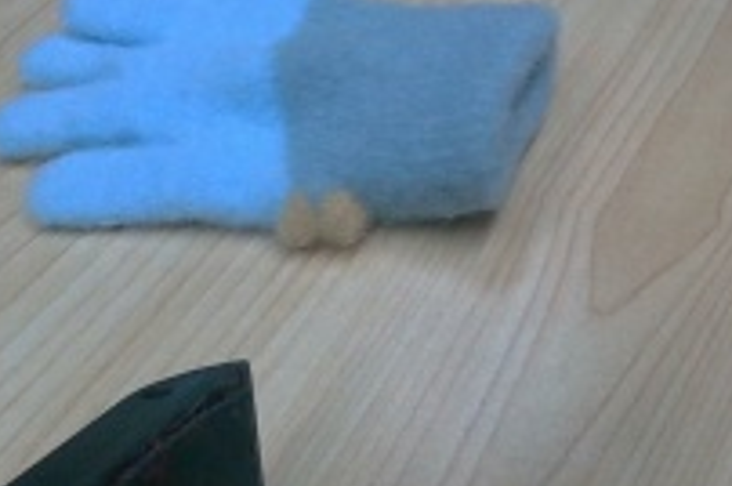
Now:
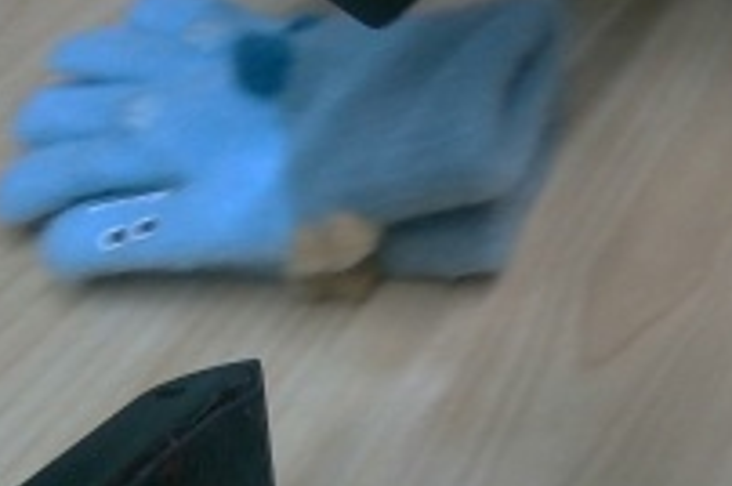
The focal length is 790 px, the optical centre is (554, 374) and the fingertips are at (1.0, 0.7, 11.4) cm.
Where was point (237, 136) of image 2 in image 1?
[236, 106]
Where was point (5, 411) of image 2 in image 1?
out of view
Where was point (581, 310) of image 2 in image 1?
[589, 257]
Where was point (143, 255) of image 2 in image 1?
[131, 204]
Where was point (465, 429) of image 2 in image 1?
[471, 379]
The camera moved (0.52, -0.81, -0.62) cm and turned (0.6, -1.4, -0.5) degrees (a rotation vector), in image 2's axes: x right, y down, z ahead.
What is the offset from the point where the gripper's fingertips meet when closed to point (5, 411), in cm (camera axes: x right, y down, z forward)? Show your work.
In image 1: out of view, so can't triangulate
Estimated depth ~ 15.7 cm
Right of the camera = (x - centre x) * depth / focal length = (5 - 554) * 15.7 / 790 = -10.9 cm
Down from the camera = (y - centre y) * depth / focal length = (411 - 374) * 15.7 / 790 = 0.7 cm
Offset = (right, down, depth) - fingertips = (-10.9, 0.7, 15.7) - (1.0, 0.7, 11.4) = (-11.9, 0.0, 4.3) cm
Between the fingers? no
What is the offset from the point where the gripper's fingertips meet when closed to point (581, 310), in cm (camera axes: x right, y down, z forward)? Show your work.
In image 1: (589, 257)
Lens distortion: small
With the camera's turn undone = (589, 257) rotated by (-0.6, 1.4, 0.5) degrees = (609, 266)
Disparity in y = 266 - 310 = -44 px
Pixels from centre = 266 - 374 = -108 px
Depth = (focal length * move down - pixels from centre * move ahead) / disparity = (790 * (-0.81) - (-108) * (-0.62)) / (-44) = (-639.9 - 66.96) / (-44) = -706.86 / (-44) = 16.1 cm
Right of the camera = (x - centre x) * depth / focal length = (581 - 554) * 16.1 / 790 = 0.6 cm
Down from the camera = (y - centre y) * depth / focal length = (310 - 374) * 16.1 / 790 = -1.3 cm
Offset = (right, down, depth) - fingertips = (0.6, -1.3, 16.1) - (1.0, 0.7, 11.4) = (-0.4, -2.0, 4.7) cm
Between the fingers? no
